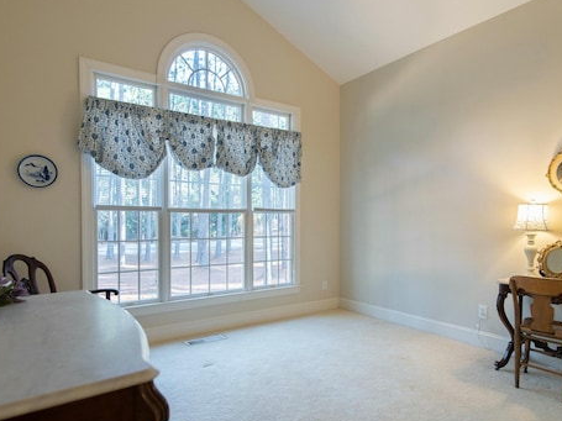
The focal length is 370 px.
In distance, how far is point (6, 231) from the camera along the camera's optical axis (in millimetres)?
3210

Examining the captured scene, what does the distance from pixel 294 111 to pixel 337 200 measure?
1388 millimetres

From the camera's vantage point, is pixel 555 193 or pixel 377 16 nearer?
pixel 555 193

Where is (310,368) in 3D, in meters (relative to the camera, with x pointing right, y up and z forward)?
(0.26, -1.33, 3.11)

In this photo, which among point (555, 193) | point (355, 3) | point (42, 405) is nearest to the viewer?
point (42, 405)

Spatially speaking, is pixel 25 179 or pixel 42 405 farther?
pixel 25 179

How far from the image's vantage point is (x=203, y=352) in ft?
11.4

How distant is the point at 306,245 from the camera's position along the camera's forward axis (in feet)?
16.3

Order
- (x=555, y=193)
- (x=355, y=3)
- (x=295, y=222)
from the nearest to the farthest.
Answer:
1. (x=555, y=193)
2. (x=355, y=3)
3. (x=295, y=222)

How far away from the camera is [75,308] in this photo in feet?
5.65

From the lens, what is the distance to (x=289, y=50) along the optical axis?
15.8 feet

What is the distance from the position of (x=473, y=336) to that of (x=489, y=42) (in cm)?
291

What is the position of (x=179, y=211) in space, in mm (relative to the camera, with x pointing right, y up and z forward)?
(-1086, -12, 4045)

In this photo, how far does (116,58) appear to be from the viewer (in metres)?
3.68

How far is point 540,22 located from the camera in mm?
3126

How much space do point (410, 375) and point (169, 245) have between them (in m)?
2.64

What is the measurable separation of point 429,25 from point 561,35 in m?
1.22

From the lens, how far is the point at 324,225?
514cm

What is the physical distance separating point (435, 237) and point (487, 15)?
227cm

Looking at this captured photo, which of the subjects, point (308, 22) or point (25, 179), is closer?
point (25, 179)

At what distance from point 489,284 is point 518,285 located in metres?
0.86

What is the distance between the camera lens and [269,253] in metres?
4.72

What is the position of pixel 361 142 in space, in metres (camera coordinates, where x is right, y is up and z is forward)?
(1.09, 0.91, 4.88)
